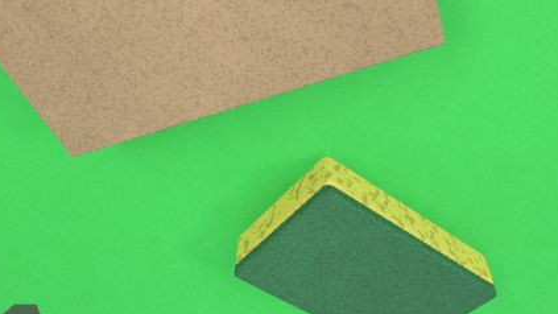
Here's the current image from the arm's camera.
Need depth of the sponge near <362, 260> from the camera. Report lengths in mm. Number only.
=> 243
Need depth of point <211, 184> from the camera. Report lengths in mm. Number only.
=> 251
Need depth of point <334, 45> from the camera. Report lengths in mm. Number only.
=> 180
